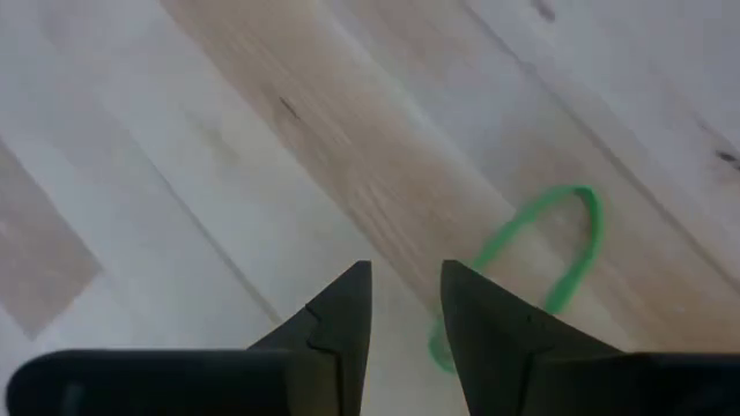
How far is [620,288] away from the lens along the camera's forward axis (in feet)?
0.396

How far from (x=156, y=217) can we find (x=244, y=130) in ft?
0.158

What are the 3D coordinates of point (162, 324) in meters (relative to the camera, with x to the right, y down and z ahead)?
(-0.080, 0.044, 0.144)

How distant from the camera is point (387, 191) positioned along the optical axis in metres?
0.129

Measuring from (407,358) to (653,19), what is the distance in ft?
0.443

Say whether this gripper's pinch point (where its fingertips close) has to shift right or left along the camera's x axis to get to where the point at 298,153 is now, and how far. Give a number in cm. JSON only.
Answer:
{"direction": "left", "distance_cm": 3.6}

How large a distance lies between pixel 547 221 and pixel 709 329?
0.060 metres

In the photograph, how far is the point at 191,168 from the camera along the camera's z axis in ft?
0.456

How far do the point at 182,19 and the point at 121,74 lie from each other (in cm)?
3.2

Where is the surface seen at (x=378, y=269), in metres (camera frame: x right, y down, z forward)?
(0.003, 0.021, 0.131)

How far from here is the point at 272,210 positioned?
5.33 inches

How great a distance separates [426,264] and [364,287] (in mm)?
46

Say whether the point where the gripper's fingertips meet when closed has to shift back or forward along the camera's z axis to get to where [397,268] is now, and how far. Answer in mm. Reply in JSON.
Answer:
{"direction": "forward", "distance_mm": 21}

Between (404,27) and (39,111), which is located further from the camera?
(39,111)

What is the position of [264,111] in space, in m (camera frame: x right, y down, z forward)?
(-0.038, -0.035, 0.134)

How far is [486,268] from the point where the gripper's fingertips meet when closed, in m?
0.033

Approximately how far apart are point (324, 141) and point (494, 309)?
0.271 feet

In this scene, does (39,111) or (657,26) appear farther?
(39,111)

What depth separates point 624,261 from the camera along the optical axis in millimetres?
120

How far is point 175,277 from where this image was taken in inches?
5.59

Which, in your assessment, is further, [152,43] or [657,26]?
[152,43]

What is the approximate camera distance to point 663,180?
11.7cm

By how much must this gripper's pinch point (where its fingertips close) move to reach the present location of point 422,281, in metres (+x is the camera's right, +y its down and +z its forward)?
(0.007, 0.006, 0.020)

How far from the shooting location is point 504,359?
0.067 m

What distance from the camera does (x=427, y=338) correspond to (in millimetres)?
130
